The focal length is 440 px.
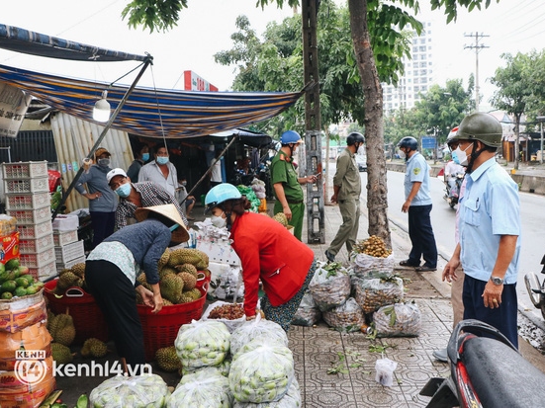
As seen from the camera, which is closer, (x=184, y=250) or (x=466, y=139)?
(x=466, y=139)

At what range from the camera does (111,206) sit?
7.43 m

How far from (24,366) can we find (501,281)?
10.4ft

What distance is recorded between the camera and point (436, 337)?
4.39 meters

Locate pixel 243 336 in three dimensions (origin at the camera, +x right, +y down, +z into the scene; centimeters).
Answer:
(-19, 89, 296)

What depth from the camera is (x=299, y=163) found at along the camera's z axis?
22.0 m

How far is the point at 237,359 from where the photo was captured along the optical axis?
2.64 metres

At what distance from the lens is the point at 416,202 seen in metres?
6.63

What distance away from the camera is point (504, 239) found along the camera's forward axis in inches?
108

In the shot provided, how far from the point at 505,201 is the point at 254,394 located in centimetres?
192

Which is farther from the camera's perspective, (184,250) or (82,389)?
(184,250)

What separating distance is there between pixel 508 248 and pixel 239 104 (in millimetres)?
4707

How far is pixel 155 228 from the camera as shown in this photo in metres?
3.61

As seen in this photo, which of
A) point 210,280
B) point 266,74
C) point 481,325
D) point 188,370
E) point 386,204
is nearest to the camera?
point 481,325

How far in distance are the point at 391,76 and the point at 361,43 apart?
1.99 metres

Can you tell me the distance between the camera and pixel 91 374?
3771 millimetres

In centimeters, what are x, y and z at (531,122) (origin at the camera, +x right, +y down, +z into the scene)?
(1726, -547, 2913)

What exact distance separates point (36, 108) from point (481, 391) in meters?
10.8

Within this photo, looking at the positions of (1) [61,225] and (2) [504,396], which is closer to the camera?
(2) [504,396]

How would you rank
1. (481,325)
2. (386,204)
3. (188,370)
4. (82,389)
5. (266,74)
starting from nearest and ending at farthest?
1. (481,325)
2. (188,370)
3. (82,389)
4. (386,204)
5. (266,74)

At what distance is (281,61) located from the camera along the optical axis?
1352cm

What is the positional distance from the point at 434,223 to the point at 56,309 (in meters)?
9.87

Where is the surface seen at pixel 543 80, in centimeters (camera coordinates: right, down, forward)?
(1534, -700, 2474)
